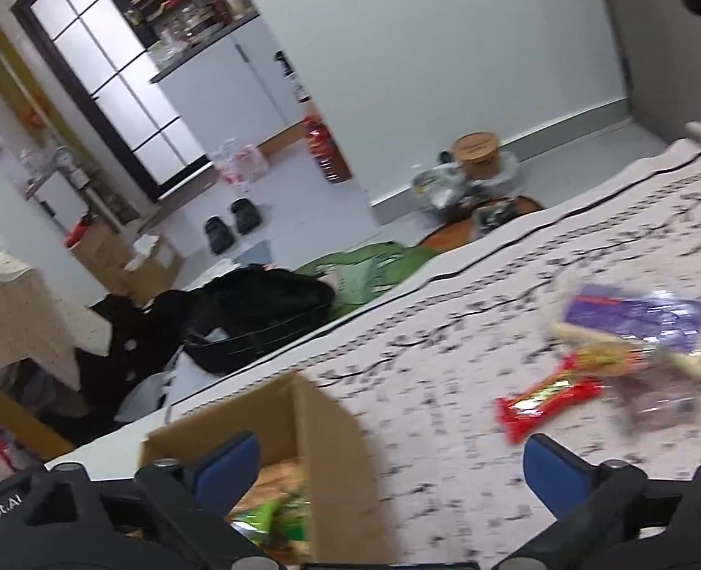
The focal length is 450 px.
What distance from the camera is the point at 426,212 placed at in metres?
1.18

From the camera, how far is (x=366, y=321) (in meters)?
0.40

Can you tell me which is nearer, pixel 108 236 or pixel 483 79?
pixel 483 79

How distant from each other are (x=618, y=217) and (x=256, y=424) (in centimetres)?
32.9

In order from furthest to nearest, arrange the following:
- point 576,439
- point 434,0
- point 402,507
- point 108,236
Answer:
point 108,236 > point 434,0 > point 402,507 > point 576,439

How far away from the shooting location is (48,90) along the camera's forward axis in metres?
2.30

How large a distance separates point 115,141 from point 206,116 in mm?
914

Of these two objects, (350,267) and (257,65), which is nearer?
(350,267)

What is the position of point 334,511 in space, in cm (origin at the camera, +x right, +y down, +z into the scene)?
(-1.0, 11.8, 21.8)

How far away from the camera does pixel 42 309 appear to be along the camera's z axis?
0.81m

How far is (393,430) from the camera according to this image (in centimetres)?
31.6

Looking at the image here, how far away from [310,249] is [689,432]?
1.31 metres

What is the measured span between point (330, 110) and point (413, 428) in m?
1.04

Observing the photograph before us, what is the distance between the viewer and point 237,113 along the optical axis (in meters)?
2.21

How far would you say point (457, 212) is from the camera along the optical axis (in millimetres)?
1146

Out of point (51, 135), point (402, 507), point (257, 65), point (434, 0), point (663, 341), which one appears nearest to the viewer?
point (663, 341)

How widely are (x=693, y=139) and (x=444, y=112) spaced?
91.2 cm

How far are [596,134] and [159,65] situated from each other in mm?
2102

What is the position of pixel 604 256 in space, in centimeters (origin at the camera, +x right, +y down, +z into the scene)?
(19.1, -2.5, 30.8)

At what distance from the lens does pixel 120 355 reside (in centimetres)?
125.5

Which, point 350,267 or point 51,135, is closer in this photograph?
point 350,267

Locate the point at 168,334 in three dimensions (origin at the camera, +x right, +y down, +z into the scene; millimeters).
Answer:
(-553, 139, 1295)

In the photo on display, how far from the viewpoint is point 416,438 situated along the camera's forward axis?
0.988 ft
